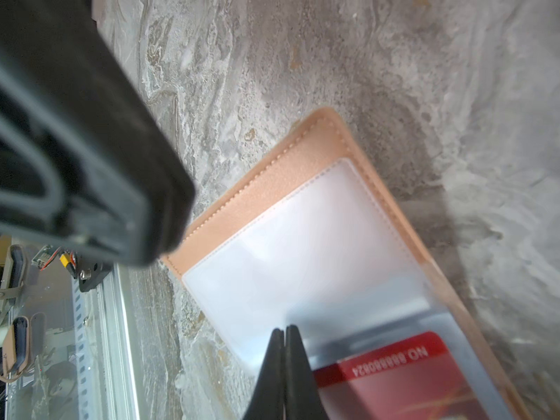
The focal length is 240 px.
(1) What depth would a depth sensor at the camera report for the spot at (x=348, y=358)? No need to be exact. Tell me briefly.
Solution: Looks like 86 millimeters.
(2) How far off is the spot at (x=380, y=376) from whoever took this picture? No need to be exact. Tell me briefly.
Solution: 80 millimeters, roughly.
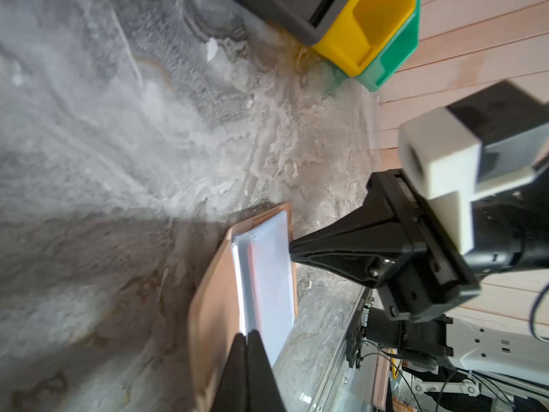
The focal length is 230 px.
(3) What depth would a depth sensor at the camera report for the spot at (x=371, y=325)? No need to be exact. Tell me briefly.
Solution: Looks like 484 millimeters.
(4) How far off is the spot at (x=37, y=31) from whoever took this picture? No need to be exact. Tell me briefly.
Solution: 63 millimeters, roughly.
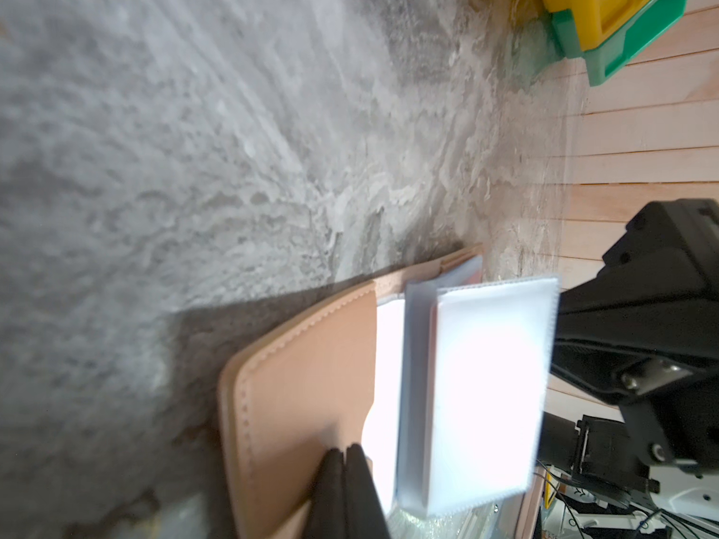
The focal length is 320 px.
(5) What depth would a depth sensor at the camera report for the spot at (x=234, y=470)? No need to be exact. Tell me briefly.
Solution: Looks like 61 millimeters.
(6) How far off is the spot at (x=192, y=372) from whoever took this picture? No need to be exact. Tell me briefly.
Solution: 59 millimeters, roughly.
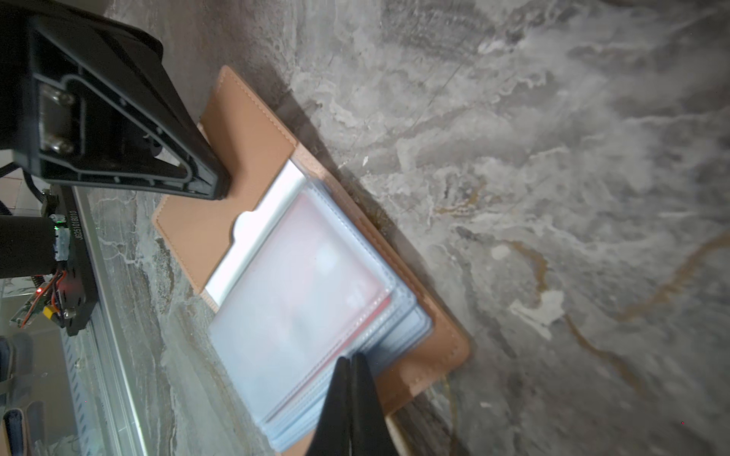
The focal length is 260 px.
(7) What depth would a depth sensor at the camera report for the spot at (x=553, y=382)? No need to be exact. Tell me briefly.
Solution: Looks like 73 millimeters.
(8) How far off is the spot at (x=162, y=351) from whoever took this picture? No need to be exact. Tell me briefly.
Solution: 189 millimeters, roughly.
